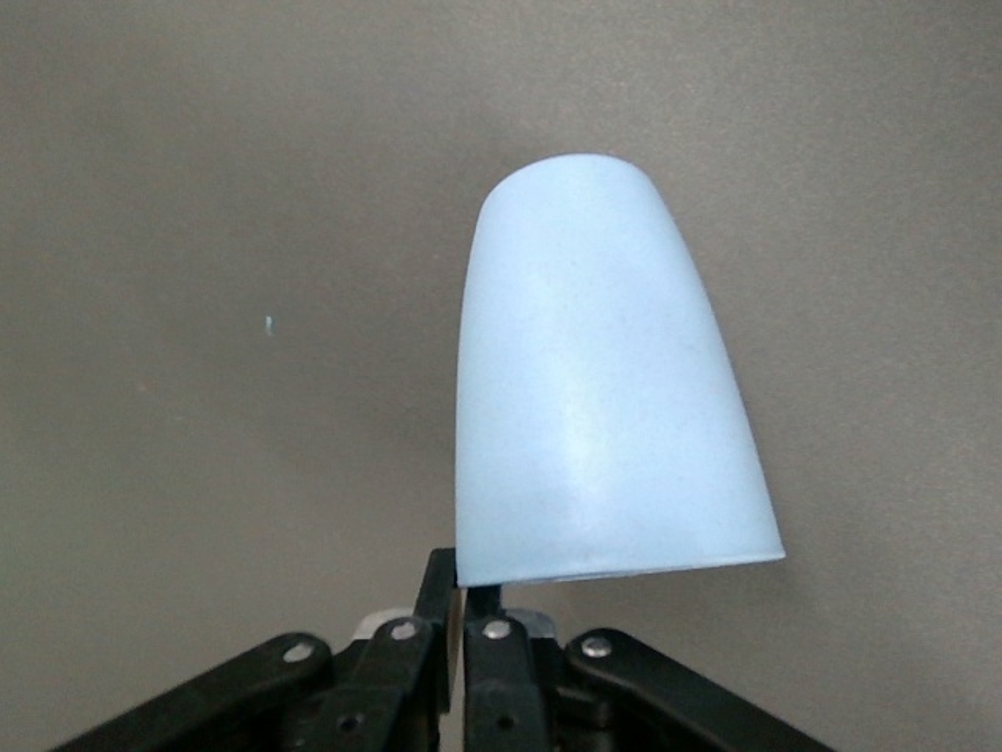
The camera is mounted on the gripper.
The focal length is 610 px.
**Question:** Would you mind estimating how wide the light-blue cup is, in inches? Number only.
**Answer:** 2.8

**Question:** How far back from the lens is the light-blue cup, in inches? Number only.
**Answer:** 5.4

